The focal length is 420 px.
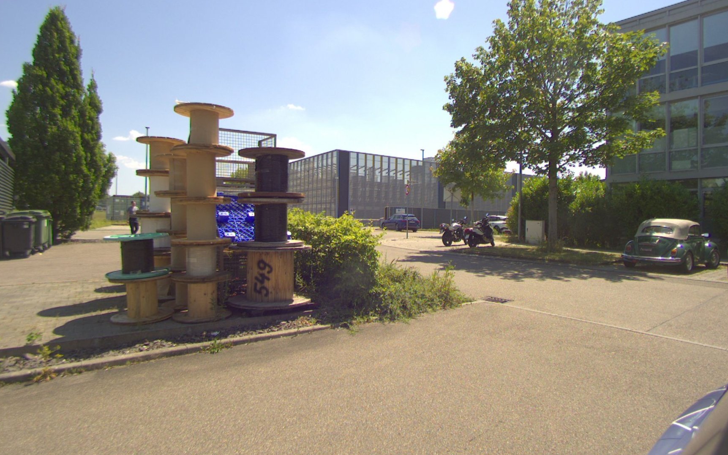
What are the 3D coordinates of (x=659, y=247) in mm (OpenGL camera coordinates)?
(8267, -528, -12085)

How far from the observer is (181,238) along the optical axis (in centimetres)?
564

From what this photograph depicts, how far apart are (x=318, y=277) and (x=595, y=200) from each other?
1652cm

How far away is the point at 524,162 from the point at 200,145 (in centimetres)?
1478

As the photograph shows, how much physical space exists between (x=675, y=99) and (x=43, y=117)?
27.6 m

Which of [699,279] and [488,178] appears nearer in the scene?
[699,279]

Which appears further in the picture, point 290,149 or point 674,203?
point 674,203

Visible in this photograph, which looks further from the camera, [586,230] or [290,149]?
[586,230]

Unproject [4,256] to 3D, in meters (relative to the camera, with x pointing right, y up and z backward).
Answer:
(-10.55, -0.81, -11.96)

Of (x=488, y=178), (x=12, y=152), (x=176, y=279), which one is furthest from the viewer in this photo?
(x=488, y=178)

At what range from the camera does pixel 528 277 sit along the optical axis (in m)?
10.3

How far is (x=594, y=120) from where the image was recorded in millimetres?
14892

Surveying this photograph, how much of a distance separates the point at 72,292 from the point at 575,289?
956 cm

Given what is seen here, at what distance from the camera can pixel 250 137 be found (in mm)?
7559

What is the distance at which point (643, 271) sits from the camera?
11643 mm

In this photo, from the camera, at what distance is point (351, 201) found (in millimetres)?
51586

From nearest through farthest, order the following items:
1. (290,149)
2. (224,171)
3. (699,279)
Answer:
1. (290,149)
2. (224,171)
3. (699,279)

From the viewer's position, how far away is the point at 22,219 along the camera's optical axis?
11.9m

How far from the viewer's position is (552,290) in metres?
8.75

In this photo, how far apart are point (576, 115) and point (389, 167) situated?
40002 millimetres

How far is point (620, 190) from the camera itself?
18.5 m

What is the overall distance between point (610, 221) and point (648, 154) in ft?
17.1

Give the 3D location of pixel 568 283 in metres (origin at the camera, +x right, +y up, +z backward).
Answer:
(4.51, -1.19, -9.50)
